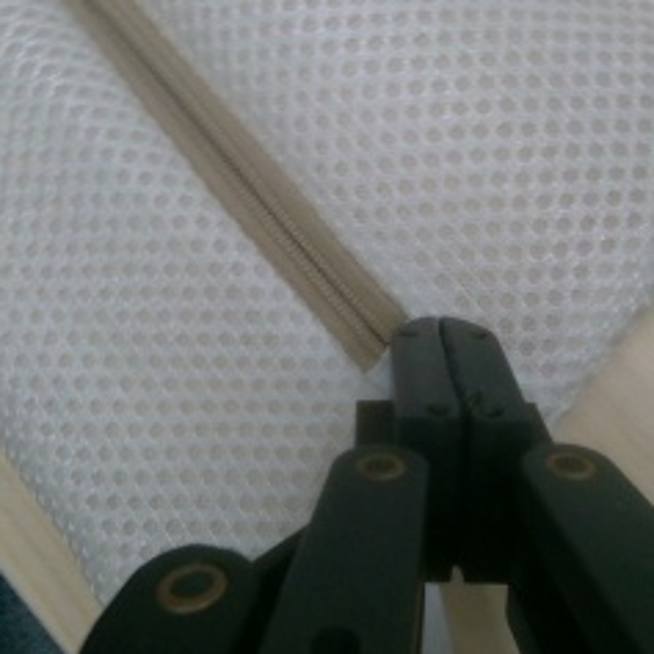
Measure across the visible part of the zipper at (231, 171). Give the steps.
Real span ≈ 1.2 cm
Edge pixels: (211, 189), (262, 146)
Span in the image = √((262 - 211)² + (189 - 146)²) = 67 px
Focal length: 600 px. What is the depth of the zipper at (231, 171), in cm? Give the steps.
Distance = focal length · real span / span in the image = 600 · 1.2 / 67 = 10.7 cm
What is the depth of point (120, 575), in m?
0.097
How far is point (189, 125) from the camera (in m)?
0.107
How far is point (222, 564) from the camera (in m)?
0.053
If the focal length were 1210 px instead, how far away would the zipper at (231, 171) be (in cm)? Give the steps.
Distance = focal length · real span / span in the image = 1210 · 1.2 / 67 = 21.7 cm
